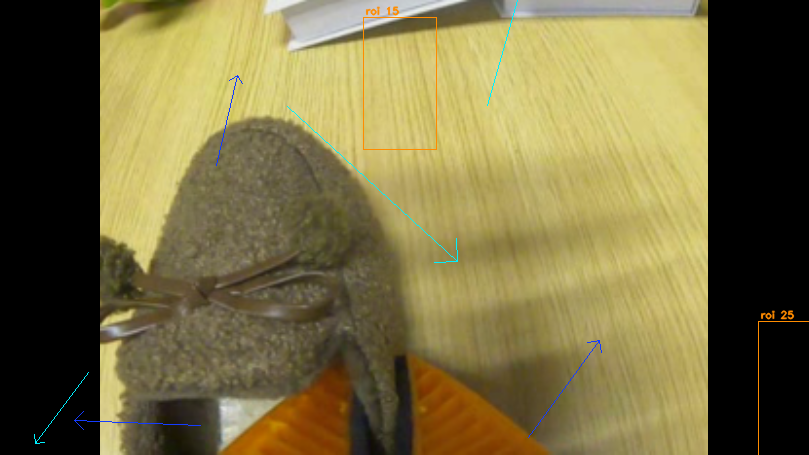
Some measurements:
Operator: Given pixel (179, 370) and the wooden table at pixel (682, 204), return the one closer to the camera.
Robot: pixel (179, 370)
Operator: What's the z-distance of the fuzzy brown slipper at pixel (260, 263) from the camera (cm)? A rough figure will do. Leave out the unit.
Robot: 14
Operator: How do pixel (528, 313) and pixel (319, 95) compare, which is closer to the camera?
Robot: pixel (528, 313)
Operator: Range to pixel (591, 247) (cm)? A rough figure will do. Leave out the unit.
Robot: 20
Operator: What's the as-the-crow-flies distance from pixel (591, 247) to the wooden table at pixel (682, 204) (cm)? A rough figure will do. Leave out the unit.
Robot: 6
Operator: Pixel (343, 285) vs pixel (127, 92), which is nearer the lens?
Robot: pixel (343, 285)
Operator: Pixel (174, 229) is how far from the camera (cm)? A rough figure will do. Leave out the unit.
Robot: 16
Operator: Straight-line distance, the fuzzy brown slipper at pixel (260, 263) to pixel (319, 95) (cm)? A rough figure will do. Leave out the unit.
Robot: 17
